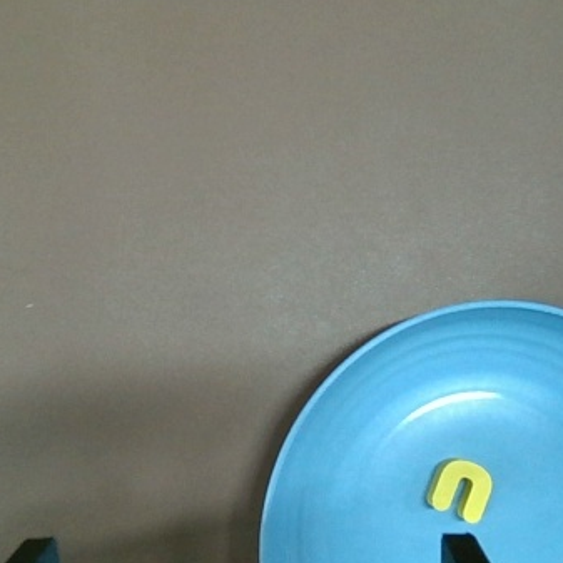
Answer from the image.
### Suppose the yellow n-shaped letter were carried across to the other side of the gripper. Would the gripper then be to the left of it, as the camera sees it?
no

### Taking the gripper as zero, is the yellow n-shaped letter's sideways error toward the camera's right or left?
right

